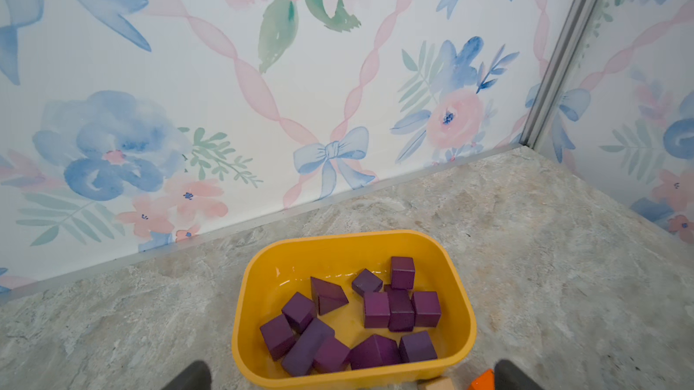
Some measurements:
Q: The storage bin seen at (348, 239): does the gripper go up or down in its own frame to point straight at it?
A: Down
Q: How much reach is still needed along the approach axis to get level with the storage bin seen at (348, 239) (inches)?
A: 10.1 in
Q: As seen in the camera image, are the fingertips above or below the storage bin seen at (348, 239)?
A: Below
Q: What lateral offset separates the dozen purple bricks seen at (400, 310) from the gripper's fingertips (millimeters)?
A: Right: 55 mm
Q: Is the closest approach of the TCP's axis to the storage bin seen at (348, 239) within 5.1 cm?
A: No
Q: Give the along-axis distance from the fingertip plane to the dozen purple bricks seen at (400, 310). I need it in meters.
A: 0.191 m
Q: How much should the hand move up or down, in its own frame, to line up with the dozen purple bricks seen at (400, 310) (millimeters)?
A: Down: 171 mm
